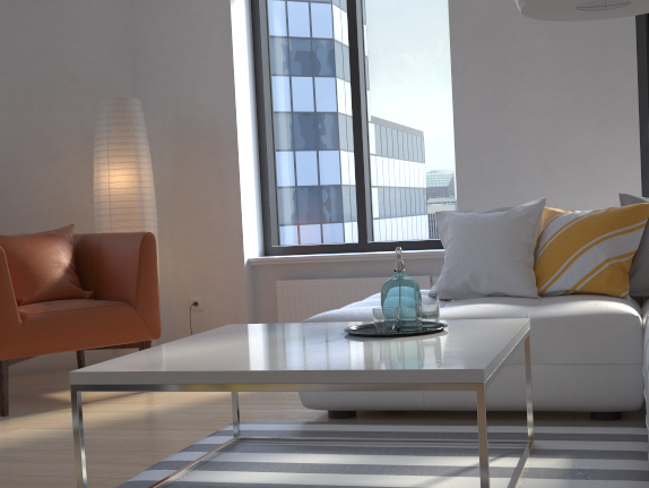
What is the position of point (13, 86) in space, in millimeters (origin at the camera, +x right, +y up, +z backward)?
(-1797, 906, -5859)

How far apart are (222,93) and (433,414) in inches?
109

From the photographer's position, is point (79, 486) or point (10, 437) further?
point (10, 437)

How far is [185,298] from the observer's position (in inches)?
242

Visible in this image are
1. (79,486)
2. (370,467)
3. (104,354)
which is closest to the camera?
(79,486)

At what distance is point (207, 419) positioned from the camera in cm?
421

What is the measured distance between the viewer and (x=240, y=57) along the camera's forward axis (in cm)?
611

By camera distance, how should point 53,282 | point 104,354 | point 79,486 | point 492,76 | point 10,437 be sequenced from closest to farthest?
point 79,486
point 10,437
point 53,282
point 492,76
point 104,354

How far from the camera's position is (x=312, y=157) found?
6367mm

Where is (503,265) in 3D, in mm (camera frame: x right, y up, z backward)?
(782, -94, -4351)

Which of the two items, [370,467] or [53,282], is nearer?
[370,467]

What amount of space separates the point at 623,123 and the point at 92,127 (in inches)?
121

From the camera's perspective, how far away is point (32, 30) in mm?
5909

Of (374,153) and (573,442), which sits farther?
(374,153)

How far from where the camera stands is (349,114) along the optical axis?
20.6ft

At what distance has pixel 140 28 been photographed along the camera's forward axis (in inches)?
243

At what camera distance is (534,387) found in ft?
12.2

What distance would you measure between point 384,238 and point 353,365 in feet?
12.4

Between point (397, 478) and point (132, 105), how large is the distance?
3315 mm

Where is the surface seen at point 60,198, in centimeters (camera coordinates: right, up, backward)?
(-156, 27, -598)

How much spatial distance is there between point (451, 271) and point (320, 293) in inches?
62.7

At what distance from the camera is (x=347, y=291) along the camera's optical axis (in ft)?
19.3

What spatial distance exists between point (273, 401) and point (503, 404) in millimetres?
1198
